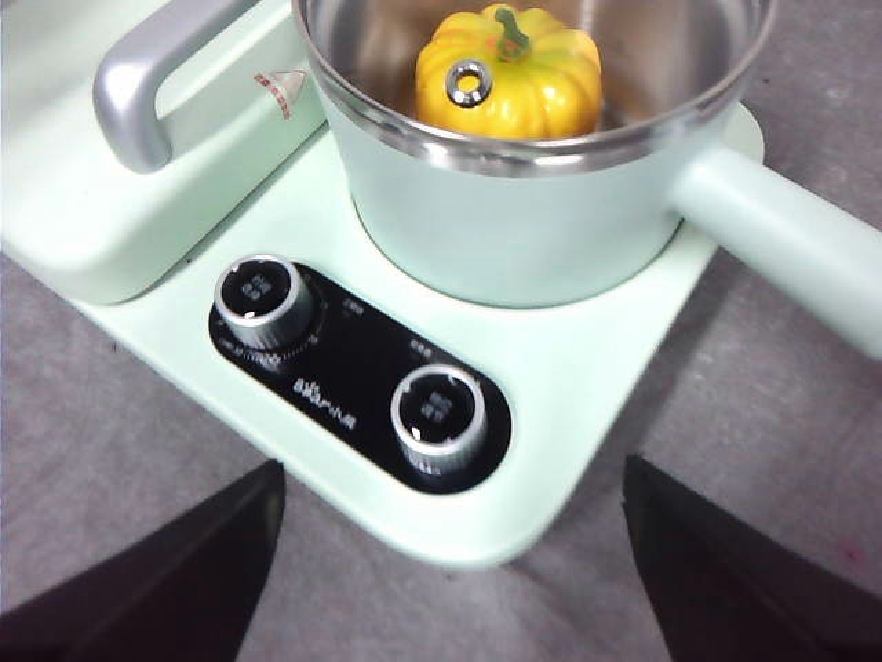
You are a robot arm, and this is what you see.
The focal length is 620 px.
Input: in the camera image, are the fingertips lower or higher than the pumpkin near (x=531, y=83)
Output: lower
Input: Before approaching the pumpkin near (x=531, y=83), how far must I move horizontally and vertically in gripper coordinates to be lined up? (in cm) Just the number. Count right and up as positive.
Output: 3.0, 7.3
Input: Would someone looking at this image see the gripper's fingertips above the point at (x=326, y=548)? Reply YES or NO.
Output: YES
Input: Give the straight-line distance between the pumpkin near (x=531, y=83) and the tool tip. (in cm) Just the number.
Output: 17.6
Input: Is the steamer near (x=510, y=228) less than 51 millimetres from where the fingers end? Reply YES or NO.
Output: NO
